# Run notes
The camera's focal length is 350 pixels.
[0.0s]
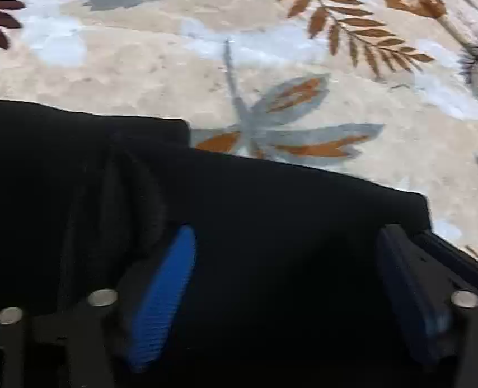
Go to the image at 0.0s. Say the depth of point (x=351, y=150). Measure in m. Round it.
0.20 metres, roughly.
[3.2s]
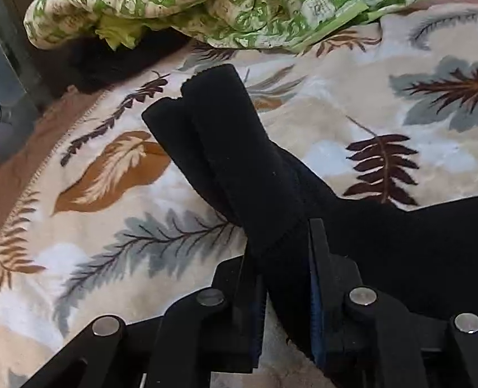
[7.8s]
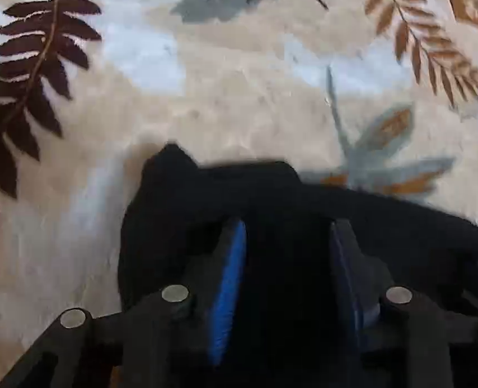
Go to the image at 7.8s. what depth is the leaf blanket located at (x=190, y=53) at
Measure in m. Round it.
Depth: 0.17 metres.
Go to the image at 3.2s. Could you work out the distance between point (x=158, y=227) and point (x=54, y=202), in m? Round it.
Straight line: 0.17 metres.
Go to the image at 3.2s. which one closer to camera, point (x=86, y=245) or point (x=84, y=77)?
Closer: point (x=86, y=245)
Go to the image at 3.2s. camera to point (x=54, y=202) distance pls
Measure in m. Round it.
It's 0.36 metres away.
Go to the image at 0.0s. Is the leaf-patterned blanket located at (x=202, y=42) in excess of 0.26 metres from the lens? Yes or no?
No
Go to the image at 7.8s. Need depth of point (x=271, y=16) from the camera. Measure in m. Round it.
Maybe 0.19 metres.
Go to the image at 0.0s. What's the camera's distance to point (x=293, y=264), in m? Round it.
Somewhere near 0.14 metres.
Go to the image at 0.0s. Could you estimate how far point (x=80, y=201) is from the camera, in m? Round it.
0.12 metres, roughly.
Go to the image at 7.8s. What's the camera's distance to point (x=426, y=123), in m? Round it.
Around 0.21 metres.
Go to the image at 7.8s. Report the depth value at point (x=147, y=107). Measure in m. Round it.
About 0.16 metres from the camera.
